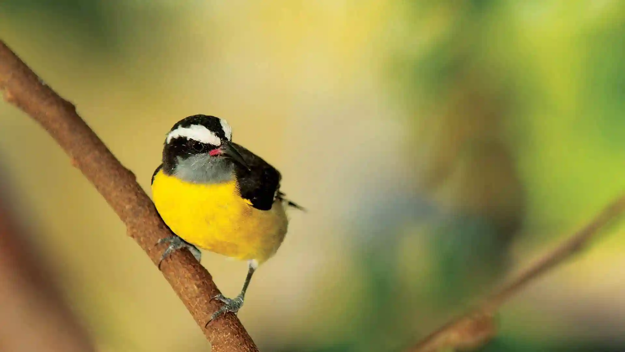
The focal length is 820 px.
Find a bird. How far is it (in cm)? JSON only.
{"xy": [218, 199], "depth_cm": 29.4}
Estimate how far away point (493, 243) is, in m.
0.37
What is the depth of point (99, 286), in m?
0.40
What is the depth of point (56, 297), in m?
0.40
